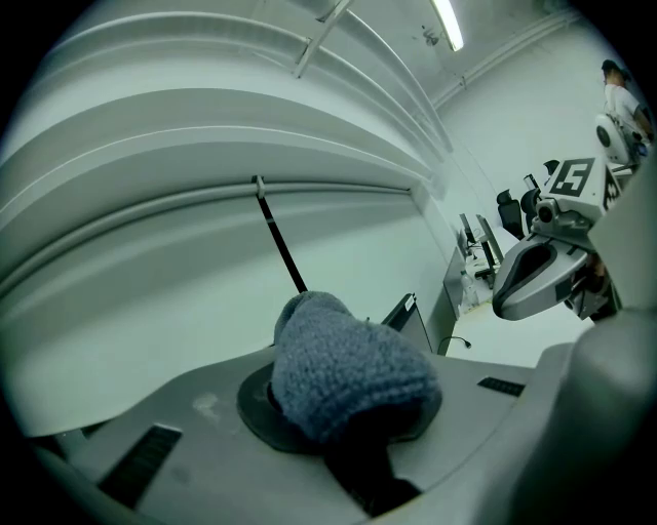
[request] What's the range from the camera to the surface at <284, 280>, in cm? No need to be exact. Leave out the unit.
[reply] 54
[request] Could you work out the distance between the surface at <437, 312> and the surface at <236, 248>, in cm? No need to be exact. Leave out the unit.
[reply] 142
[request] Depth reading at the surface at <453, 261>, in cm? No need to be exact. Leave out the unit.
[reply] 88
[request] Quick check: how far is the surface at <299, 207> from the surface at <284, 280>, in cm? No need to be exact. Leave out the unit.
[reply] 36
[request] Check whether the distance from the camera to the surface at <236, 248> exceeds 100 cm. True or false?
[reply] false
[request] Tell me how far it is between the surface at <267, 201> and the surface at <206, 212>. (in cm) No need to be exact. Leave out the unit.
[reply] 25
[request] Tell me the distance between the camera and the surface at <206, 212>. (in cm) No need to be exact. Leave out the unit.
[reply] 46
